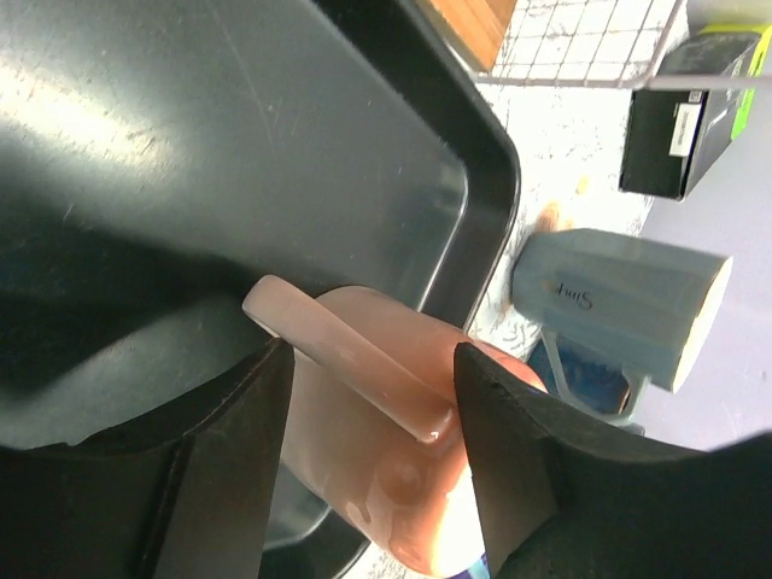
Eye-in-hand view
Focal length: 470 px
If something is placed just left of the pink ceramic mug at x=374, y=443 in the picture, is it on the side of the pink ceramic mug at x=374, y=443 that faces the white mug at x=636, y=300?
No.

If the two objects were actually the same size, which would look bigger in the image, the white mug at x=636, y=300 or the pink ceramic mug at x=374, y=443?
The pink ceramic mug.

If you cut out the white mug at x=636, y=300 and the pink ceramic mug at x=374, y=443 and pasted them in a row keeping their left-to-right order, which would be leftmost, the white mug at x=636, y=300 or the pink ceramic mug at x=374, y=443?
The pink ceramic mug.

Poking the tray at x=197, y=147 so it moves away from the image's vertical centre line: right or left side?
Right.

